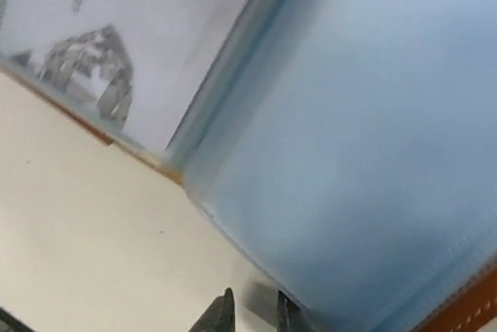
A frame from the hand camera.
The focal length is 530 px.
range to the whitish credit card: 11.7 centimeters
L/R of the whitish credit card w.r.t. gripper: left
